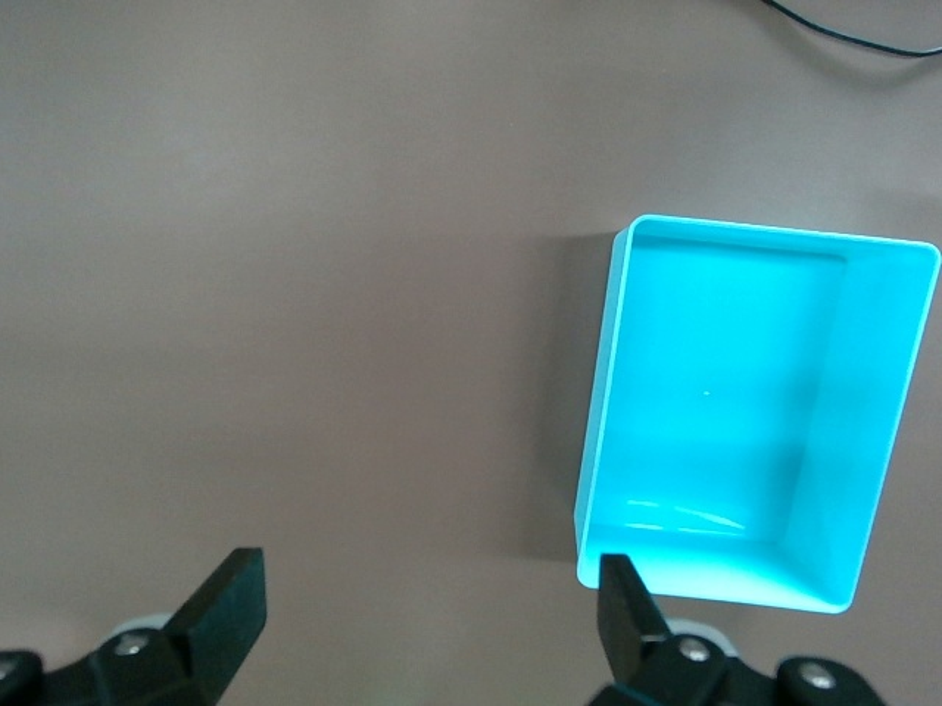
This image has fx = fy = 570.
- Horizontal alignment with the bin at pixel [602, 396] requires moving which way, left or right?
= right
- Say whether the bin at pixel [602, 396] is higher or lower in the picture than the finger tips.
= higher
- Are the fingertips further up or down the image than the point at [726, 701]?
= up
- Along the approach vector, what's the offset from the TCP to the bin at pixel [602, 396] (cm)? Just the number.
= 32.2
